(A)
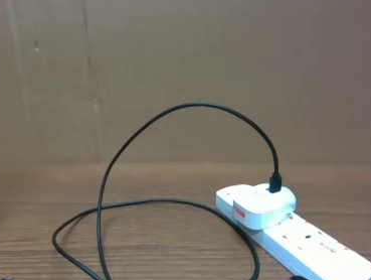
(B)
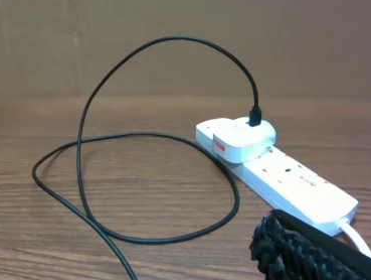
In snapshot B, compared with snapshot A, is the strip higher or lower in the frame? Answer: higher
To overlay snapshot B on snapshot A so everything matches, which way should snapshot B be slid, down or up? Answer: down
